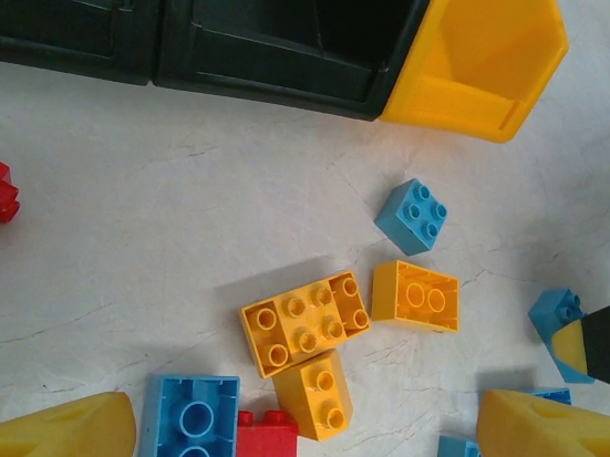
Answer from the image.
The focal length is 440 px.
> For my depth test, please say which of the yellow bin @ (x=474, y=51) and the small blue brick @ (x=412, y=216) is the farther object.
The yellow bin.
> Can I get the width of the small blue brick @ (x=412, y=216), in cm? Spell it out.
Four centimetres.
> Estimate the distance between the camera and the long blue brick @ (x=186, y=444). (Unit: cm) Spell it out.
Sixteen centimetres.
